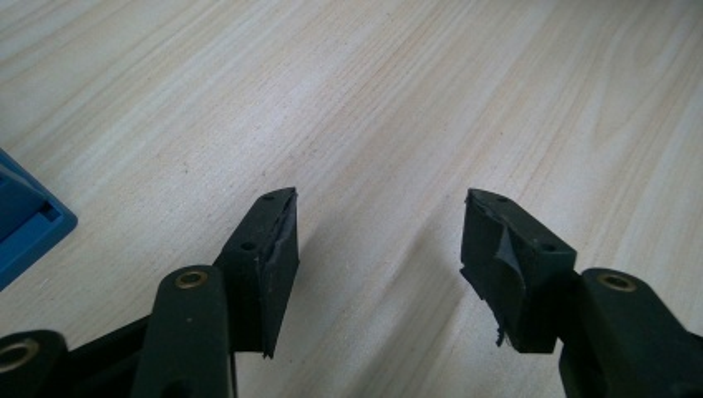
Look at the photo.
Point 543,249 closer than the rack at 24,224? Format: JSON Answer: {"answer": true}
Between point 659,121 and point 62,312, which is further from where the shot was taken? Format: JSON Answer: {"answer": "point 659,121"}
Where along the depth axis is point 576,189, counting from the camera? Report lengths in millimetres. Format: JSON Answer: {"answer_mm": 128}
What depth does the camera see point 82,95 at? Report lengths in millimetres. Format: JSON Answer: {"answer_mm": 129}
